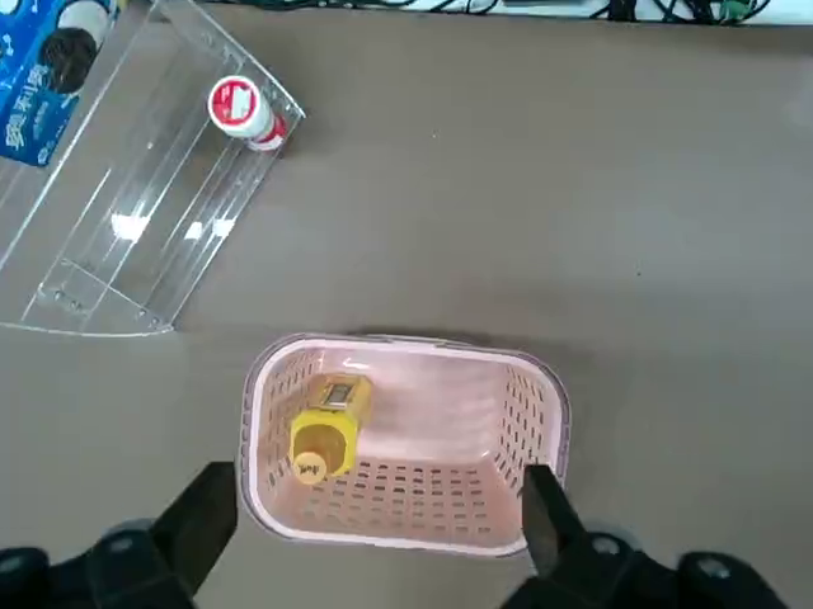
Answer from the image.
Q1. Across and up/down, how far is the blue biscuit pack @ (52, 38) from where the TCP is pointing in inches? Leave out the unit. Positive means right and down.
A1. -9.8, -8.6

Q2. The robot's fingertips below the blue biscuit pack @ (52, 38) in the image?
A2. yes

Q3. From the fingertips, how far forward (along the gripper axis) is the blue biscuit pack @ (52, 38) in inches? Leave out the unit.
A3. 8.6

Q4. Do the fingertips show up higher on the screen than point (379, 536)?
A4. yes

